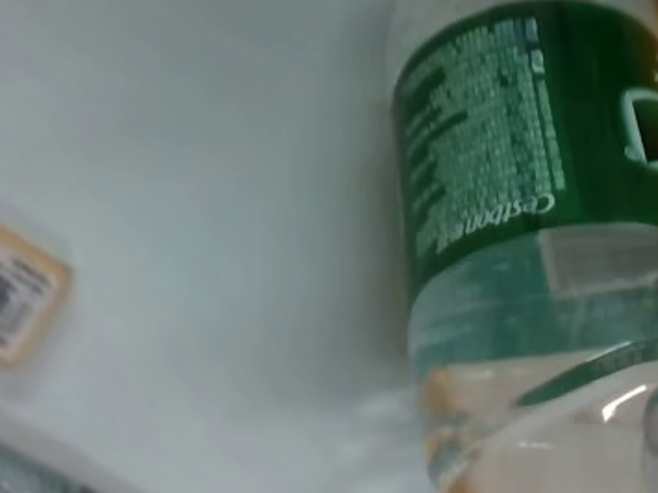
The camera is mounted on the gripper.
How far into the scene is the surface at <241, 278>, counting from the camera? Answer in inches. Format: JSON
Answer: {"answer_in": 9.9}
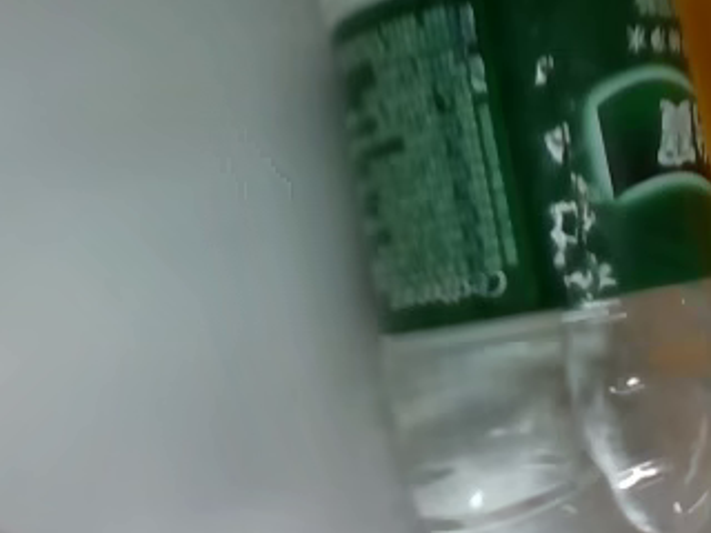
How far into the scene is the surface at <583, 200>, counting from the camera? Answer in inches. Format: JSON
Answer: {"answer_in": 7.4}
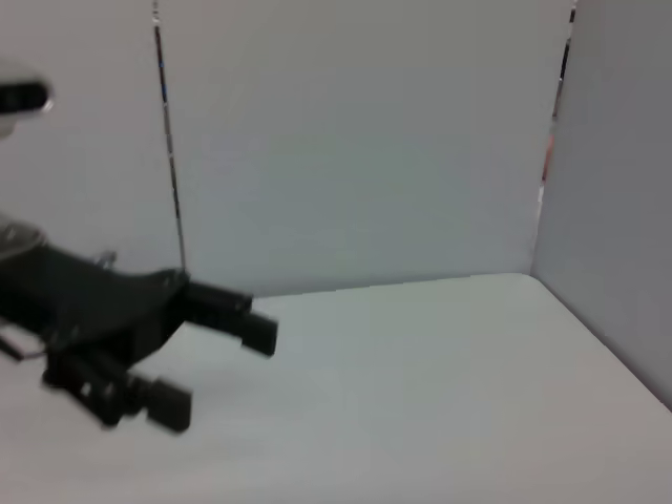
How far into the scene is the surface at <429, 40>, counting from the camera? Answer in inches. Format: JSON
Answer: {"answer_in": 24.4}
